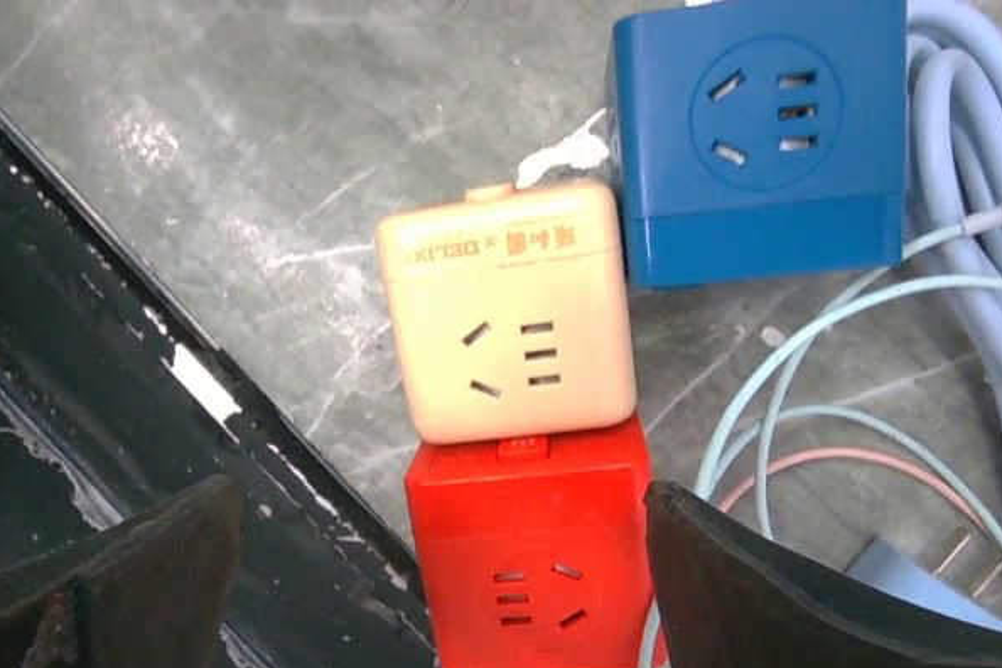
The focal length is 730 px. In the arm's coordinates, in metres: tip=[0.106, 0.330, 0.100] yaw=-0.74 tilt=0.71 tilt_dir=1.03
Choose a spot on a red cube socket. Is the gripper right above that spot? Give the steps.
Red cube socket: pixel (527, 505)
Going straight down, the gripper lands at: (466, 457)
Error right in the image: about 0.016 m
Error up in the image: about -0.010 m
Image right, in the arm's axes = (cos(yaw), sin(yaw)) = (cos(-0.74), sin(-0.74)) = (0.738, -0.674)
Image up, in the arm's axes = (-sin(yaw), cos(yaw)) = (0.674, 0.738)
Move = error right * image right + error up * image up = 0.016 * (0.738, -0.674) + (-0.010) * (0.674, 0.738) = (0.005, -0.018) m
New position = tip + move = (0.106, 0.330) + (0.005, -0.018) = (0.111, 0.312) m
Distance to move = sqrt(0.005^2 + (-0.018)^2) = 0.019 m
Lined up (within 0.02 m)? 0.019 < 0.02, so yes
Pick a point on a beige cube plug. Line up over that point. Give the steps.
Beige cube plug: pixel (501, 262)
Going straight down, the gripper lands at: (466, 457)
Error right in the image: about 0.009 m
Error up in the image: about 0.046 m
Image right, in the arm's axes = (cos(yaw), sin(yaw)) = (cos(-0.74), sin(-0.74)) = (0.738, -0.674)
Image up, in the arm's axes = (-sin(yaw), cos(yaw)) = (0.674, 0.738)
Move = error right * image right + error up * image up = 0.009 * (0.738, -0.674) + 0.046 * (0.674, 0.738) = (0.038, 0.028) m
New position = tip + move = (0.106, 0.330) + (0.038, 0.028) = (0.144, 0.358) m
Distance to move = sqrt(0.038^2 + 0.028^2) = 0.047 m
Lined up before moving (within 0.02 m)? 0.047 >= 0.02, so no
